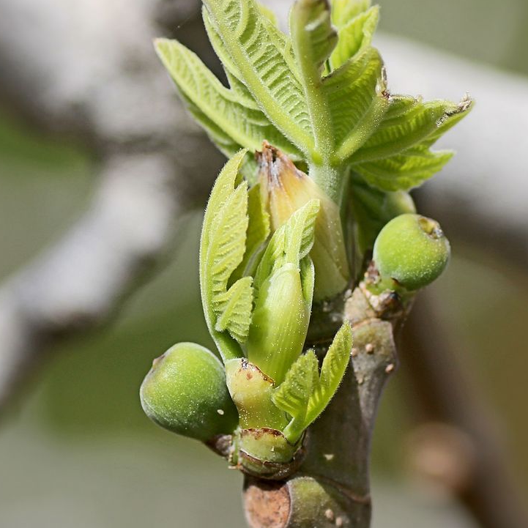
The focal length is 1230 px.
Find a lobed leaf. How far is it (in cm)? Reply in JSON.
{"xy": [222, 247], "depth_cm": 16.9}
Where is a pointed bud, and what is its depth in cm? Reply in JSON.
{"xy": [326, 225], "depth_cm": 17.4}
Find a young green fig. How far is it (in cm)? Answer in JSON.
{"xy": [189, 393], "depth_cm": 17.0}
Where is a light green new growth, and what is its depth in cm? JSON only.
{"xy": [283, 211], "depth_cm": 17.3}
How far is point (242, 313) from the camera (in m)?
0.167
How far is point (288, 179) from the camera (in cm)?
17.2
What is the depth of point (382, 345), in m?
0.182
